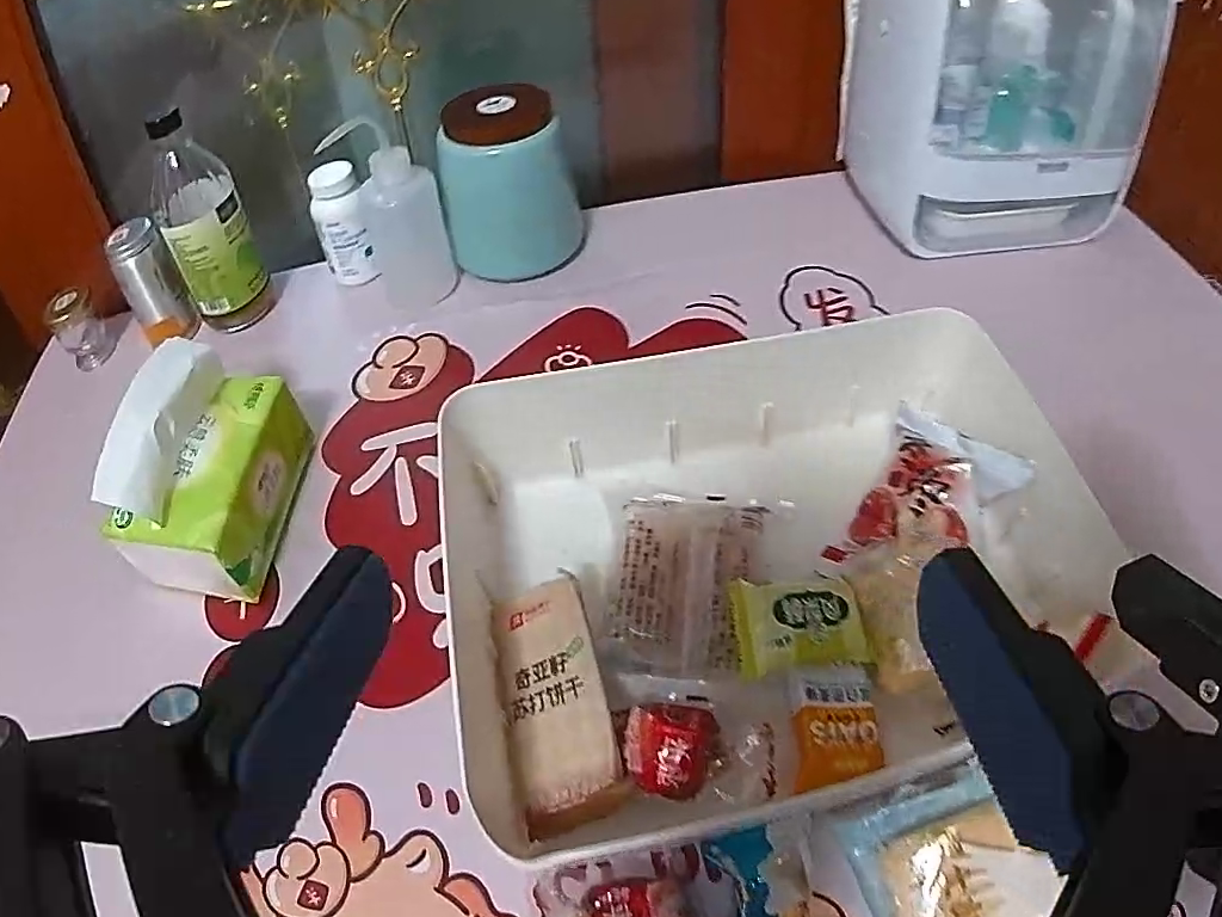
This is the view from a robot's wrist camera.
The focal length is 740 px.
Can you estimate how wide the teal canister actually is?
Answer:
Roughly 3.8 inches.
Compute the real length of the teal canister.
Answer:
Roughly 6.2 inches.
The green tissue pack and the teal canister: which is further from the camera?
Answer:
The teal canister.
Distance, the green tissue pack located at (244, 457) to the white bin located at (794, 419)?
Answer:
Roughly 13.2 inches.
